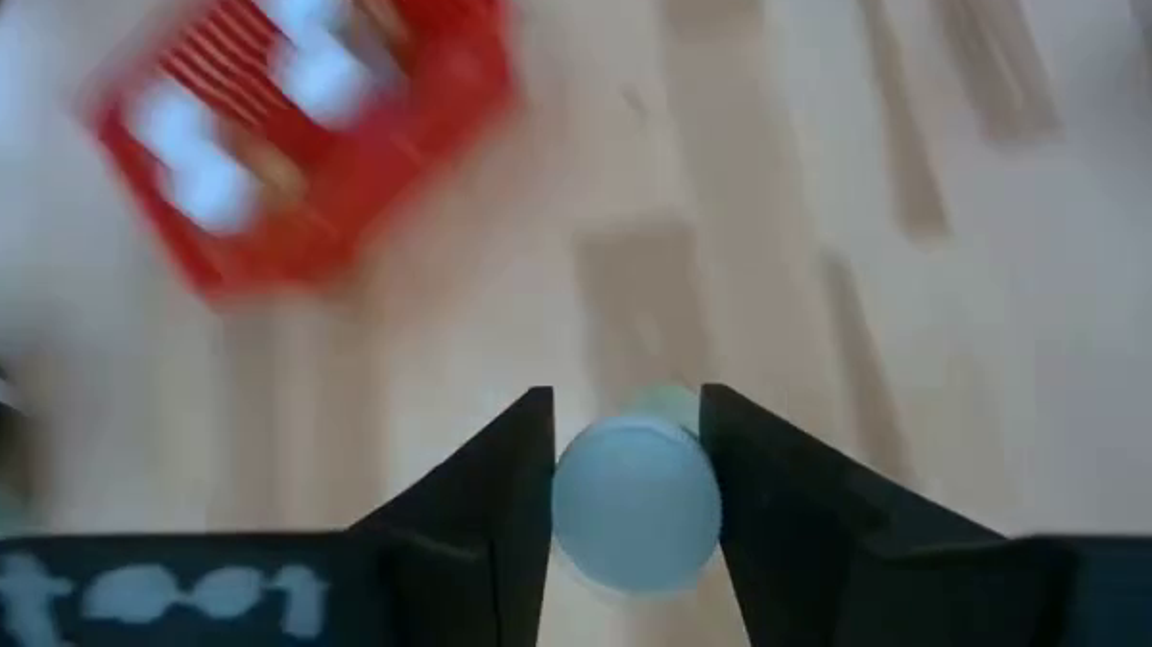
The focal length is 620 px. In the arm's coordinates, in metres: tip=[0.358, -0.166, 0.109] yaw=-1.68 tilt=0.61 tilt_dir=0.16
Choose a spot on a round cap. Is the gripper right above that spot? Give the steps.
Round cap: at (632, 530)
Spot straight below the gripper: (636, 417)
Gap right in the picture ≈ 0.001 m
Gap up in the picture ≈ -0.017 m
Picture right, in the arm's axes = (cos(yaw), sin(yaw)) = (cos(-1.68), sin(-1.68)) = (-0.109, -0.994)
Picture up, in the arm's axes = (-sin(yaw), cos(yaw)) = (0.994, -0.109)
Move = gap right · picture right + gap up · picture up = 0.001 · (-0.109, -0.994) + (-0.017) · (0.994, -0.109) = (-0.017, 0.001) m
Goal = tip + move = (0.358, -0.166) + (-0.017, 0.001) = (0.341, -0.165) m
Length of the move = √((-0.017)² + 0.001²) = 0.017 m
Lined up (within 0.02 m)? 0.017 < 0.02, so yes
